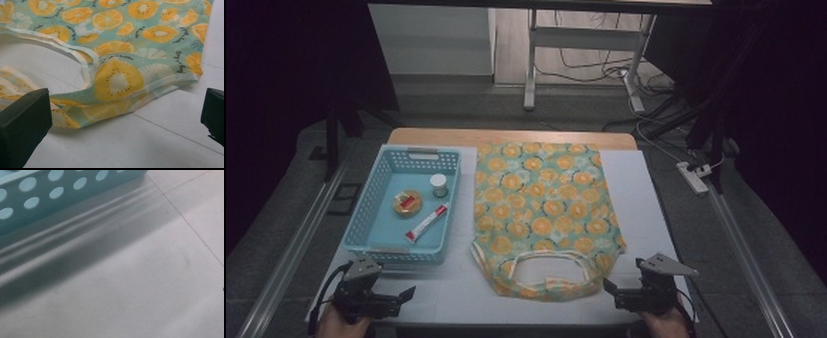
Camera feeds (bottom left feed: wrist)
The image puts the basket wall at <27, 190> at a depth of 112 millimetres.
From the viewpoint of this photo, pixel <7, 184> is 101 millimetres away.
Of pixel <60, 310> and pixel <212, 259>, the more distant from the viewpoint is pixel <212, 259>.
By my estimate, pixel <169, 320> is 133 millimetres from the camera.
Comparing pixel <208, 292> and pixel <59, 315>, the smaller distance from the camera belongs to pixel <59, 315>.
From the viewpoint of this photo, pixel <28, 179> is 106 millimetres away.
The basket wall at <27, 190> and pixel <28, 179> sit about 8 millimetres from each other.
